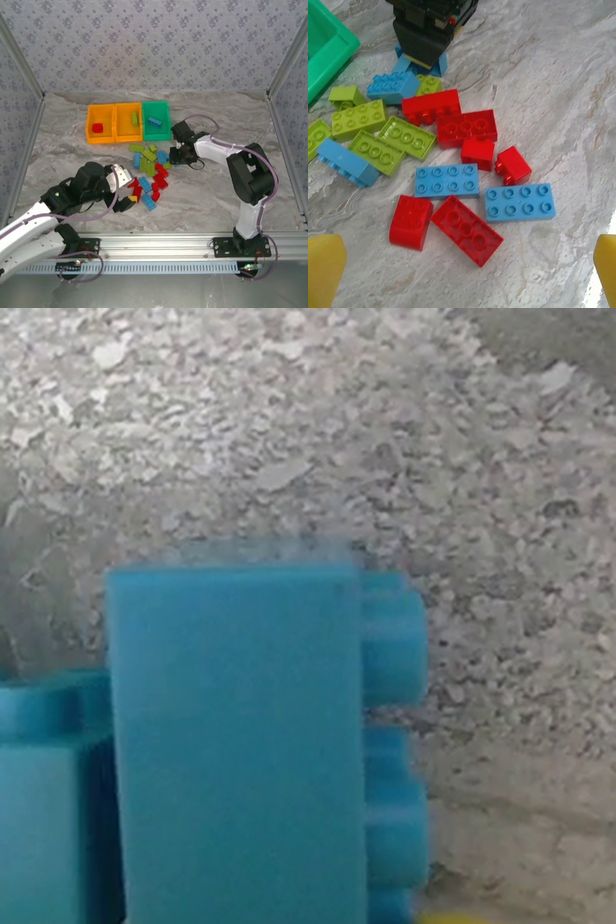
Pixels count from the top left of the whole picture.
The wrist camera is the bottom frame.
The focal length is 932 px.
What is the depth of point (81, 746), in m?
0.076
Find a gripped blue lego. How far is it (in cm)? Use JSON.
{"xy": [243, 803], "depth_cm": 7.3}
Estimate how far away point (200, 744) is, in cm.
7.2
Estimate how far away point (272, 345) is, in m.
0.098
